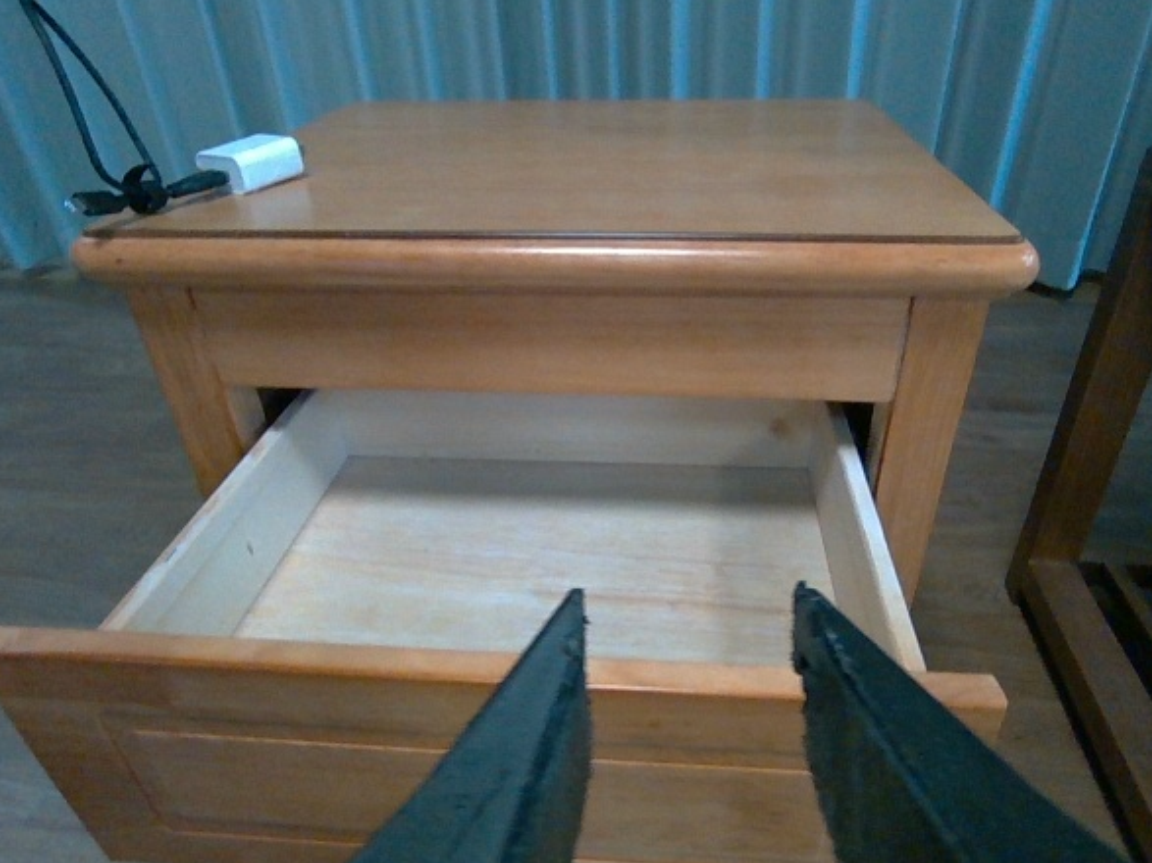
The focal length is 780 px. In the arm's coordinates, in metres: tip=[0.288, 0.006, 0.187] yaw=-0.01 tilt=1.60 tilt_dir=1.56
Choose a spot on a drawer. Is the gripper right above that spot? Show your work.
Drawer: at (326, 624)
Going straight down, the gripper lands at: (674, 860)
Offset right in the image ≈ -0.175 m
Offset up in the image ≈ 0.247 m
Image right, in the arm's axes = (cos(yaw), sin(yaw)) = (cos(-0.01), sin(-0.01)) = (1.000, -0.010)
Image up, in the arm's axes = (-sin(yaw), cos(yaw)) = (0.010, 1.000)
Move = offset right · image right + offset up · image up = -0.175 · (1.000, -0.010) + 0.247 · (0.010, 1.000) = (-0.173, 0.249) m
New position = tip + move = (0.288, 0.006) + (-0.173, 0.249) = (0.115, 0.255) m
Distance to move = √((-0.173)² + 0.249²) = 0.303 m
Lined up (within 0.02 m)? 0.303 ≥ 0.02, so no
